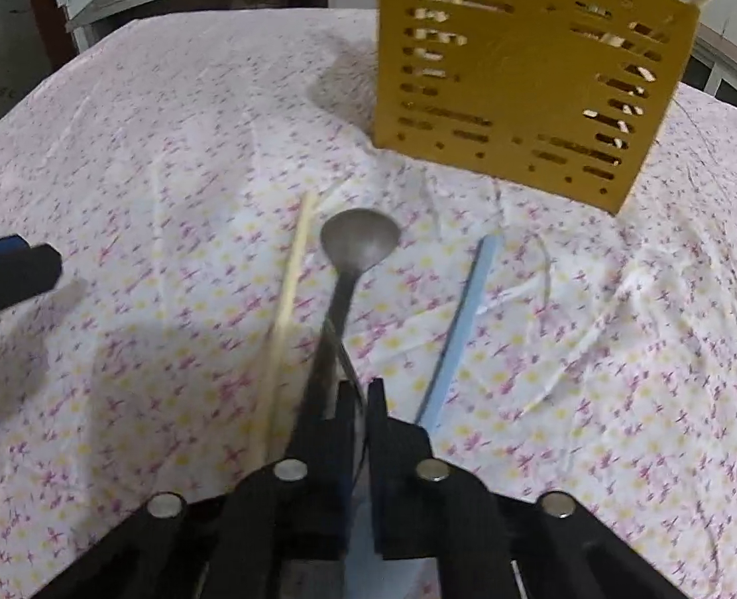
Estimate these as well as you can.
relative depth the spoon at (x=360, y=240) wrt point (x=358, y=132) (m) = -0.05
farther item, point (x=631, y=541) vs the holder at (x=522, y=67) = holder at (x=522, y=67)
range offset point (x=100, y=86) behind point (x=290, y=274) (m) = 0.12
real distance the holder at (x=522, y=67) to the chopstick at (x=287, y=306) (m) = 0.15
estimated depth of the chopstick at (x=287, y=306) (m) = 0.16
